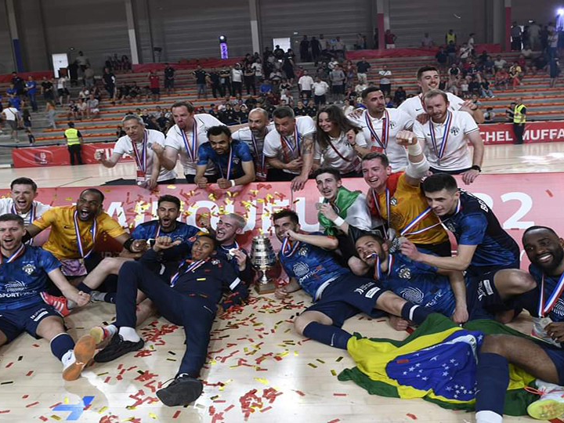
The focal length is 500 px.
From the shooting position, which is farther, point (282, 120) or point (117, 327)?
point (282, 120)

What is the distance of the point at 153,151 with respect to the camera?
639cm

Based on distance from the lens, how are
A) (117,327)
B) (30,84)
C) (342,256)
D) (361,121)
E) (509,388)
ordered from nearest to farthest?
(509,388)
(117,327)
(342,256)
(361,121)
(30,84)

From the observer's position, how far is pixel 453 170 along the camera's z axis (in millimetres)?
5388

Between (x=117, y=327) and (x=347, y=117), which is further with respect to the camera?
(x=347, y=117)

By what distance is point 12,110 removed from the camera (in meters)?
22.5

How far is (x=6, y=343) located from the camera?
14.3ft

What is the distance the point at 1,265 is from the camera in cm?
447

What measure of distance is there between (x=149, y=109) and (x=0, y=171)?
832cm

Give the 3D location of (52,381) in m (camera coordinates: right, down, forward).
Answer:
(-1.71, 1.26, 3.74)

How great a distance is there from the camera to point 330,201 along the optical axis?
16.5 ft

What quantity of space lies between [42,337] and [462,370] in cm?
335

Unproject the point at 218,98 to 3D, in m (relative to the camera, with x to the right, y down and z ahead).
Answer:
(-3.12, -5.61, 24.94)

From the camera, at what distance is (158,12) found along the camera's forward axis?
99.9 ft

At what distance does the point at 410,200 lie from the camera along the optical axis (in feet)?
14.9

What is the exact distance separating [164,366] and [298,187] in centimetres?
263

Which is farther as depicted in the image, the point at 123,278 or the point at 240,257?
the point at 240,257

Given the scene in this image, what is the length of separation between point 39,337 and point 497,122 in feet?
59.5

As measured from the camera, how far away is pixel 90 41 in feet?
101

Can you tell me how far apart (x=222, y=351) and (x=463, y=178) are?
2.88 meters

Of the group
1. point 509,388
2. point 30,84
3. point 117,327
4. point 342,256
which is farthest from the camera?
point 30,84

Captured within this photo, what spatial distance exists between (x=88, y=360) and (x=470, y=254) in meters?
3.00

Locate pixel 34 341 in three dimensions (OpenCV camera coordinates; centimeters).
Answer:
(-220, 115, 447)
